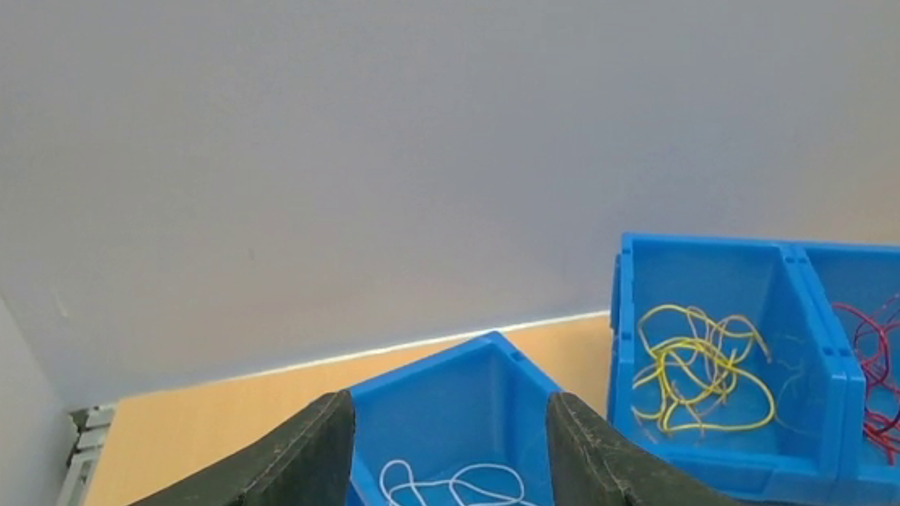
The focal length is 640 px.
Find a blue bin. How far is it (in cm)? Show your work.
Location: (784, 461)
Opposite edges: (613, 362), (846, 376)
Size in pixels = sqrt((846 - 613)^2 + (376 - 362)^2) = 233 px
Actual size ≈ 15.5 cm
Distance from the camera = focal length * actual size / size in pixels = 640 * 15.5 / 233 = 42.6 cm
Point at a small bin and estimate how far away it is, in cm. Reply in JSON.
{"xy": [860, 276], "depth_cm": 57.6}
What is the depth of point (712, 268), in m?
0.595
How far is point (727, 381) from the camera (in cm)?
58.2
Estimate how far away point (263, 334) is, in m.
0.621
